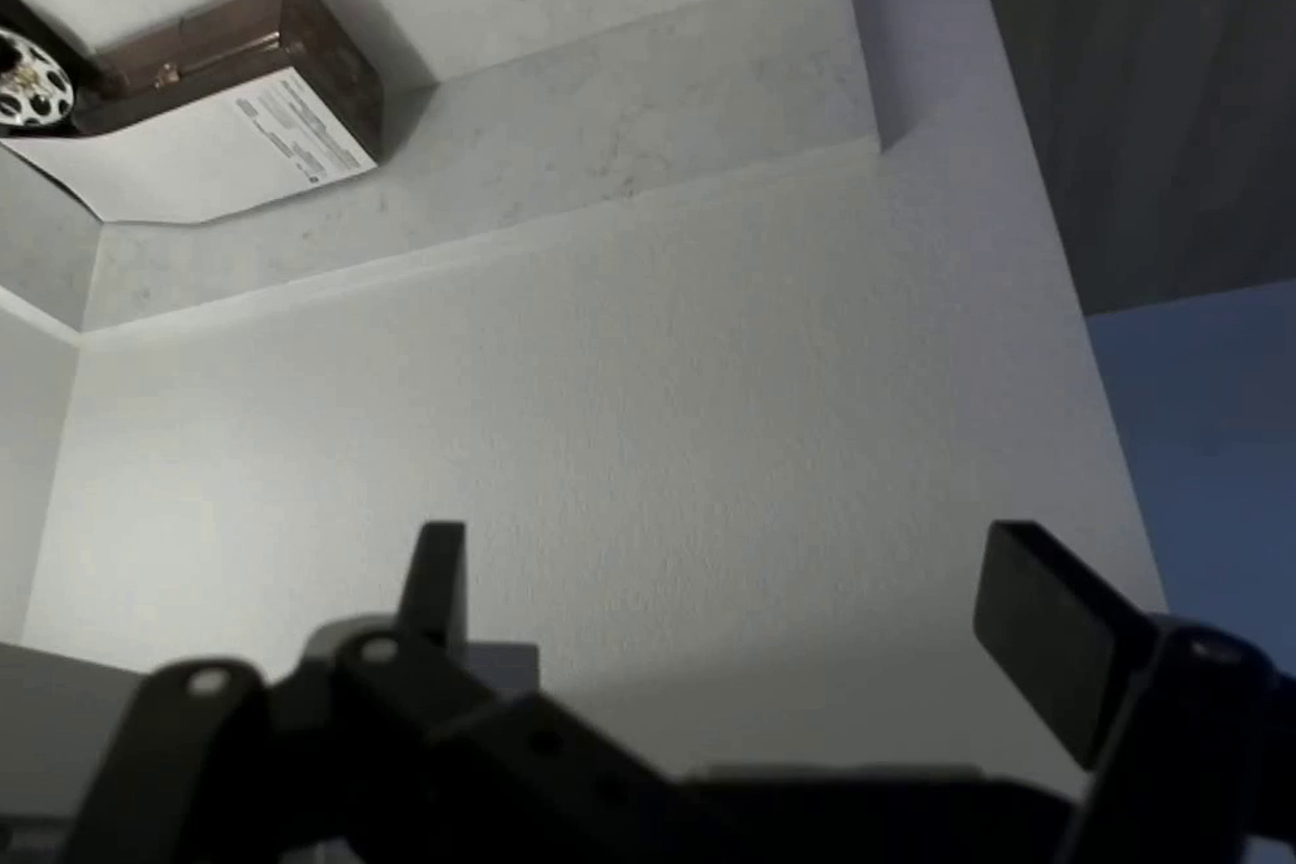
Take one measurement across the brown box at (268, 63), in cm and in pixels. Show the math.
True size ≈ 19.4 cm
Edges: (110, 50), (377, 73)
Apparent size = √((377 − 110)² + (73 − 50)²) = 268 px
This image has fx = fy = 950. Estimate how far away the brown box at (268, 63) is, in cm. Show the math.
Distance from the camera = focal length × true size ÷ apparent size = 950 × 19.4 ÷ 268 = 68.8 cm
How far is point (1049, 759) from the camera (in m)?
0.455
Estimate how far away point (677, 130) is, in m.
0.646
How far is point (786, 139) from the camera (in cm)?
61.2
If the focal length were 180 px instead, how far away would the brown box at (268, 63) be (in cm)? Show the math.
Distance from the camera = focal length × true size ÷ apparent size = 180 × 19.4 ÷ 268 = 13.0 cm
